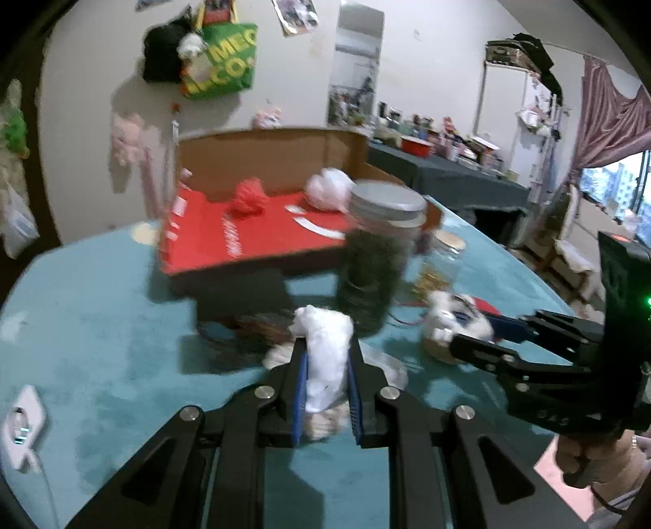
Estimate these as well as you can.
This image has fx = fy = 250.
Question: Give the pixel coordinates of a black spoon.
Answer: black spoon not visible

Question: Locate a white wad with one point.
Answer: (x=328, y=350)

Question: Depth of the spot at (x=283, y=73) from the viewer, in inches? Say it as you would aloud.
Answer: thirty-six inches

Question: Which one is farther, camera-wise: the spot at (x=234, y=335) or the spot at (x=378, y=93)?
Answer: the spot at (x=378, y=93)

